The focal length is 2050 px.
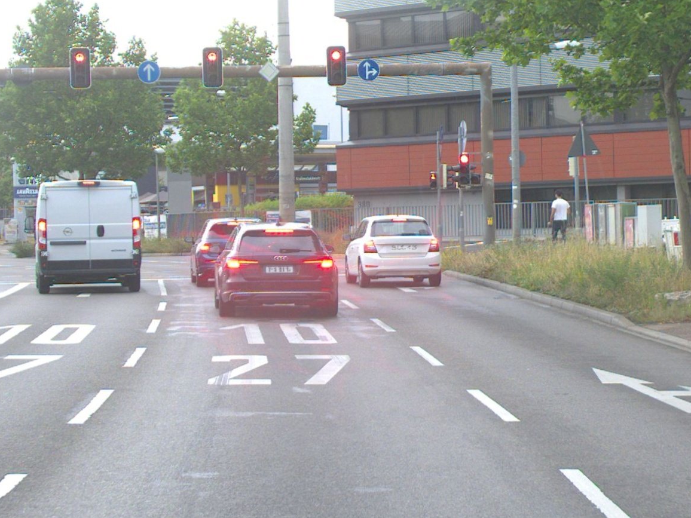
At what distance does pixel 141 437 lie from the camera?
1433cm

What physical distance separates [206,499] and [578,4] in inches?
766

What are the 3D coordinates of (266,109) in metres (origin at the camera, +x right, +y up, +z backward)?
(-2.94, 5.56, -76.73)

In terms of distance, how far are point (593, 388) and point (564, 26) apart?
40.4 ft

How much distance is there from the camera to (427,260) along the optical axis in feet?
135

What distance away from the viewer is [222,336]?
2578 cm

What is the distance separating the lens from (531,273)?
40.1 meters

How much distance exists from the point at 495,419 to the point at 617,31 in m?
14.3

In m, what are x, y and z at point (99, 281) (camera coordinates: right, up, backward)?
(-4.93, -0.44, -41.21)

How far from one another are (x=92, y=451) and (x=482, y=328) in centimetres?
1493

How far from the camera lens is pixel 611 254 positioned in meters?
38.9

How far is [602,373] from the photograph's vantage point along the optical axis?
65.5 feet

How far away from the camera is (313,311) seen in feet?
98.3

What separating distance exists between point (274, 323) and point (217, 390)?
10054 millimetres

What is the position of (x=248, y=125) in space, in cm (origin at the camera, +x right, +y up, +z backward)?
(-360, 494, -7636)

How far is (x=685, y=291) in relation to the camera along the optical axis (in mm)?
29374

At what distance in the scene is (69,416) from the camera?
16.0 m
